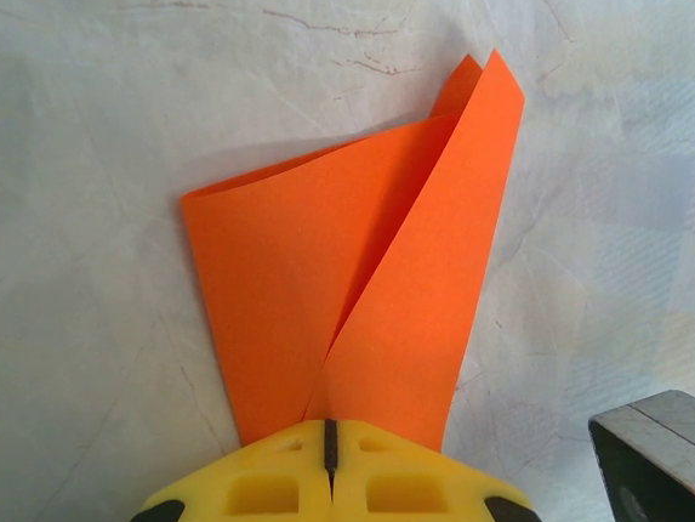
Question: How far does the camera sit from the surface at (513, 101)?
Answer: 110 mm.

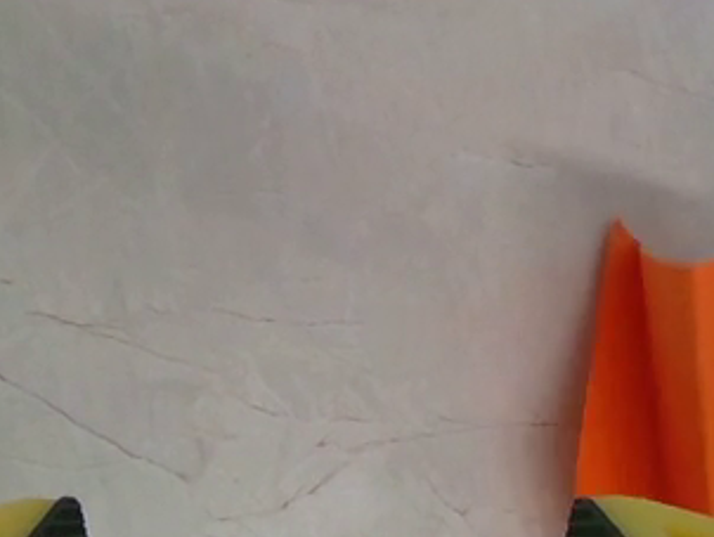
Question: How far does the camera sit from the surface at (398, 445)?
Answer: 262 mm.

